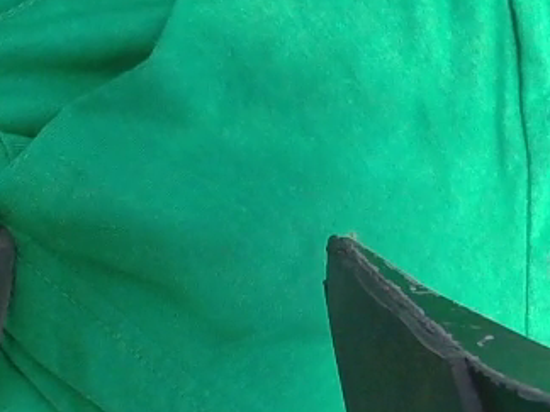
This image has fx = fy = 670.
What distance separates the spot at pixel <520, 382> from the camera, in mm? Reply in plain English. 75 mm from the camera.
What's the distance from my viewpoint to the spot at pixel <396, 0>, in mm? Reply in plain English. It's about 179 mm away.
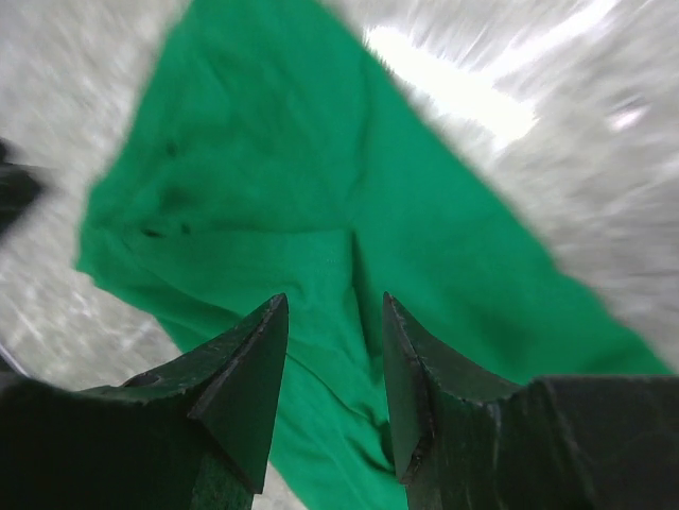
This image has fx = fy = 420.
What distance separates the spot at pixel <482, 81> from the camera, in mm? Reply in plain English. 181 mm from the camera.
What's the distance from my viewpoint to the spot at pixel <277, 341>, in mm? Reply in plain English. It's about 129 mm away.
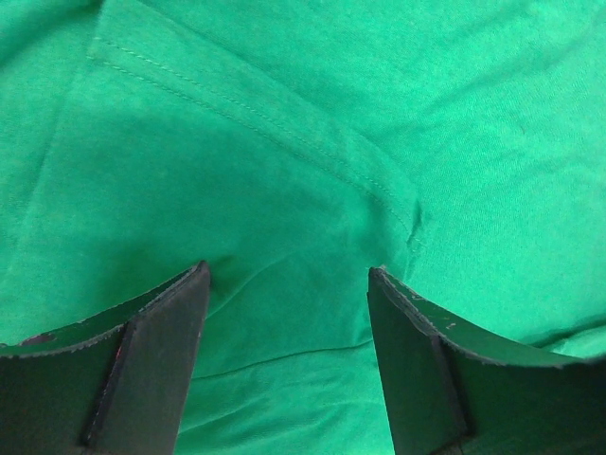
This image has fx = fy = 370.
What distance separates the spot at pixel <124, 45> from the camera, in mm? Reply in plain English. 119 mm from the camera.
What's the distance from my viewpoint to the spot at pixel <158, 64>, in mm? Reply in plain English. It's about 125 mm away.
